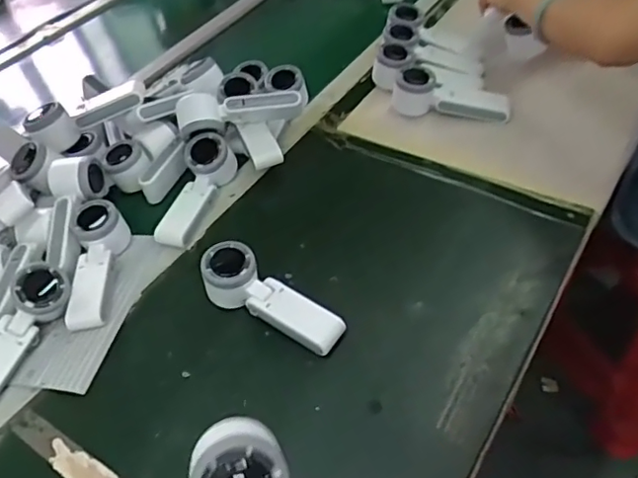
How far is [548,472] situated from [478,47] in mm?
872

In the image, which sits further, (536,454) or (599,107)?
(536,454)

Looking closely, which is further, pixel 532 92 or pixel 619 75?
pixel 532 92

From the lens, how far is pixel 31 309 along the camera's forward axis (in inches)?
24.02

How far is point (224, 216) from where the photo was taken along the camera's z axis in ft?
2.362

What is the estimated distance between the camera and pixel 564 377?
3.963 feet

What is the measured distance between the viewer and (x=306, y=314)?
591mm

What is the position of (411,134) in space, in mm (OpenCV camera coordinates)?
(139, -157, 864)

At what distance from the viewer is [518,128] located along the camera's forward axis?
87.6cm

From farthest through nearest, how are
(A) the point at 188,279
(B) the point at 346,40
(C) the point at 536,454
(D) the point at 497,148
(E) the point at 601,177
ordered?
(B) the point at 346,40 → (C) the point at 536,454 → (D) the point at 497,148 → (E) the point at 601,177 → (A) the point at 188,279

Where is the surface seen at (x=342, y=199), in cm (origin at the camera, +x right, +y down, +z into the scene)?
(3.1, -5.4, 76.7)

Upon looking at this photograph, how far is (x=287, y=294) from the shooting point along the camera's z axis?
607 millimetres

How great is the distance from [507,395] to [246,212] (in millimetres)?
368

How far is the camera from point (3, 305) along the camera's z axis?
63.1 cm

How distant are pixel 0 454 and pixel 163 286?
227 mm

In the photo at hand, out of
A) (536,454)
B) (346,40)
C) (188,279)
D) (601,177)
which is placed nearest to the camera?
(188,279)

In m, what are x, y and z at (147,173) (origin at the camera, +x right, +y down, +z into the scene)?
(-0.234, -0.090, 0.781)

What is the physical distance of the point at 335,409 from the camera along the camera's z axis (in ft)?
1.862

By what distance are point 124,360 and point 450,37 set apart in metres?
0.808

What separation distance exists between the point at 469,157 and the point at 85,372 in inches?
22.86

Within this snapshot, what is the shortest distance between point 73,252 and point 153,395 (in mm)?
221

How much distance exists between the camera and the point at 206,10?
129.2cm

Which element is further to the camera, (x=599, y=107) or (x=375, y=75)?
(x=375, y=75)
